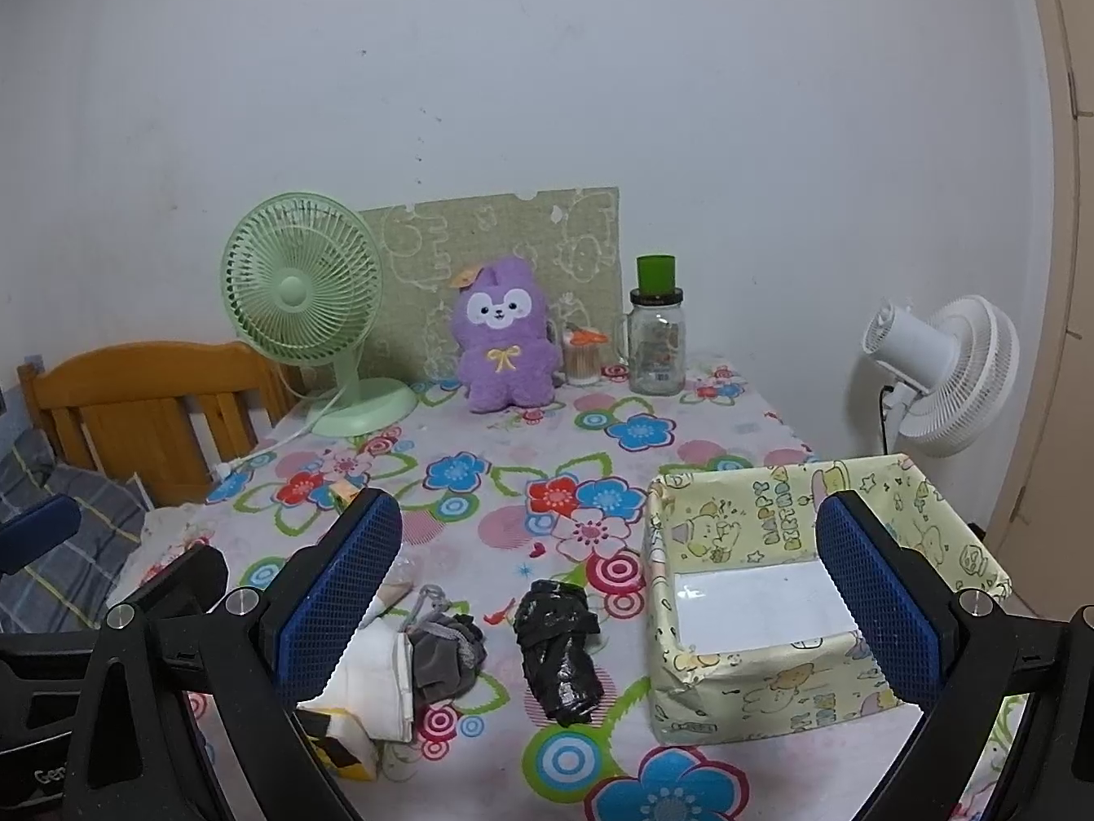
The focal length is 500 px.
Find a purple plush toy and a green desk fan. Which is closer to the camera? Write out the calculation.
Purple plush toy: at (509, 360), depth ≈ 66.0 cm
Green desk fan: at (301, 265), depth ≈ 49.6 cm
Depths: 49.6 < 66.0
Closer to the camera: green desk fan
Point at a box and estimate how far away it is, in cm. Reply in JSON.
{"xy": [735, 574], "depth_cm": 34.1}
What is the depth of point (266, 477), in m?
0.499
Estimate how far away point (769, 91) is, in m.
0.714
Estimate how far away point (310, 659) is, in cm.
6.2
